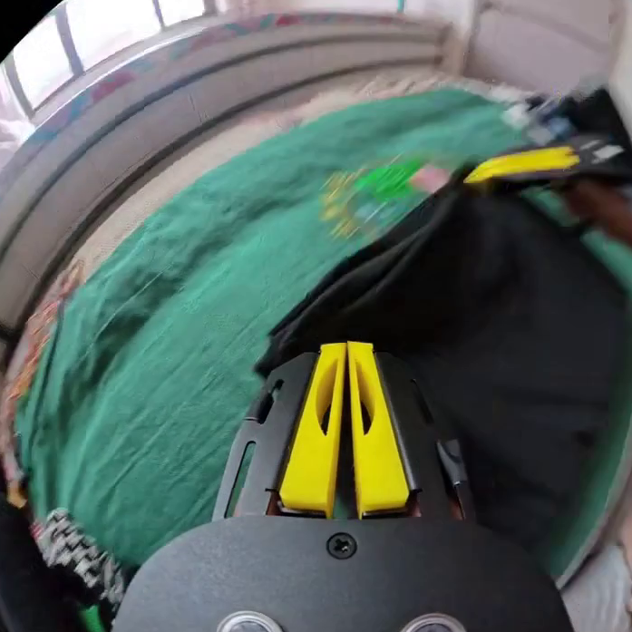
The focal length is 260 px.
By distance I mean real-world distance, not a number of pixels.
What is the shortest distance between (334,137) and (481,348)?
1.704 feet

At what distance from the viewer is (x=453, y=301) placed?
0.757 feet

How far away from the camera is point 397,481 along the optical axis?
59 mm

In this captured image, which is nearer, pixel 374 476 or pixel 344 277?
pixel 374 476

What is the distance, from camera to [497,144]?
43.8cm

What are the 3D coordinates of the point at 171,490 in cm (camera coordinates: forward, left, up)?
(24.1, 18.7, -20.3)

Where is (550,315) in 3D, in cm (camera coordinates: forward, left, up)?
(20.0, -24.9, 1.1)

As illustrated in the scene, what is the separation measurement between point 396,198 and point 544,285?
0.257m

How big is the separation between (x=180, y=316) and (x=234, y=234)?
15.6 cm

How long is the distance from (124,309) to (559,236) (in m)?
0.664

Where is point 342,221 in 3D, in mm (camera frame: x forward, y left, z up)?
(373, -37, 143)

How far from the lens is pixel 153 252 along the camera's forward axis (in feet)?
1.343

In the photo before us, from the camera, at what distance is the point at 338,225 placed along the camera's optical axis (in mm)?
371

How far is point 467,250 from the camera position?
24.9cm

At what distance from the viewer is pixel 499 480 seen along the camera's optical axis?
6.01 inches

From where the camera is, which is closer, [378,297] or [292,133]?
[378,297]

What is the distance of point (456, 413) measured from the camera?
18.5cm

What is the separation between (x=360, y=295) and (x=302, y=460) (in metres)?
0.188

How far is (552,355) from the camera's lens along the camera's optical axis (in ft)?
0.598

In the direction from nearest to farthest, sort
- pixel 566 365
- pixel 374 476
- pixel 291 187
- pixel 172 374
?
pixel 374 476, pixel 566 365, pixel 172 374, pixel 291 187

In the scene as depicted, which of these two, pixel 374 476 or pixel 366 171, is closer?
pixel 374 476

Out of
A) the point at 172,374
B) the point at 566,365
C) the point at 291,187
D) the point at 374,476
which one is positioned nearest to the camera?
the point at 374,476

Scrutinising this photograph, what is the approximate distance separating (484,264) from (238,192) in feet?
1.377
